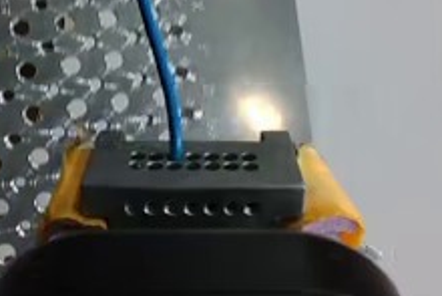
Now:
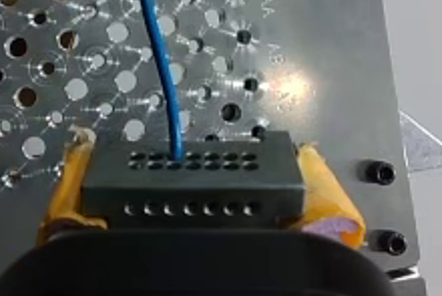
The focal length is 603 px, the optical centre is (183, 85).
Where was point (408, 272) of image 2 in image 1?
out of view
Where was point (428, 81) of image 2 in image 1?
[354, 189]
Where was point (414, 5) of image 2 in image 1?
[343, 123]
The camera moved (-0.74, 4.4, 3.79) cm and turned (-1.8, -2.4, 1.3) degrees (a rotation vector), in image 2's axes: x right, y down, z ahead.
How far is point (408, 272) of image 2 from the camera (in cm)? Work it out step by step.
In image 1: out of view, so can't triangulate
Estimated depth ~ 26.1 cm
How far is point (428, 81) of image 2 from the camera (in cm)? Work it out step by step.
In image 1: (354, 189)
Lens distortion: small
Corrected for the turn = (354, 189) rotated by (1.8, 2.4, -1.3) degrees = (383, 167)
Shift in y = 167 - 81 = 86 px
Pixels from centre = 167 - 85 = 82 px
Depth = (focal length * move down - pixels from centre * move ahead) / shift = (603 * 4.4 - 82 * 3.79) / 86 = (2653.2 - 310.78) / 86 = 2342.42 / 86 = 27.2 cm
